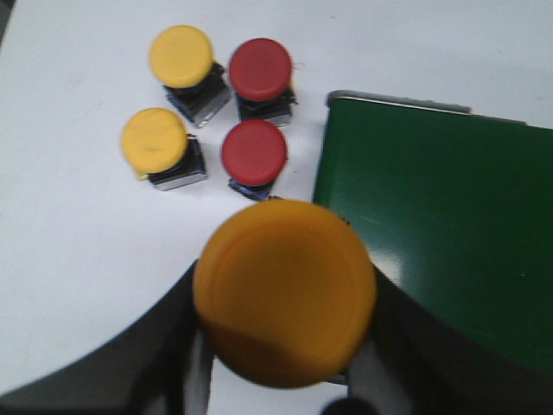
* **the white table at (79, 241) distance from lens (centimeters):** 30.6
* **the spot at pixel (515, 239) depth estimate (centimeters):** 23.1
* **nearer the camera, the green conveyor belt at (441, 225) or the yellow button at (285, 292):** yellow button
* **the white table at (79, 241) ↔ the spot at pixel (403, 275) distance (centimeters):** 22.4
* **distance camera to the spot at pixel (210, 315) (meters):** 0.090
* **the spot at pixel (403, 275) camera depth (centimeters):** 23.0
